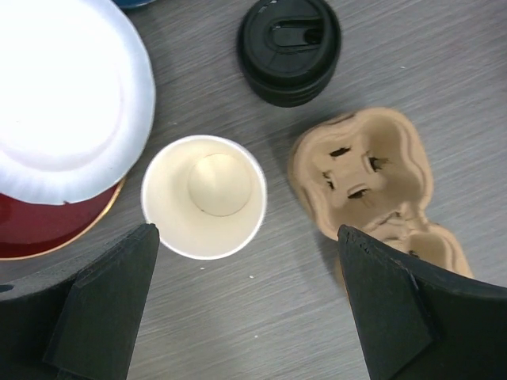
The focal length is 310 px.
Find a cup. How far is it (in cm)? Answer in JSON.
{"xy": [204, 193], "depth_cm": 31.4}
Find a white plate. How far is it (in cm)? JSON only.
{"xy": [78, 83], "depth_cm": 31.2}
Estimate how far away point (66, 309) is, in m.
0.08
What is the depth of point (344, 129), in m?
0.25
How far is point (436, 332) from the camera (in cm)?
7.1
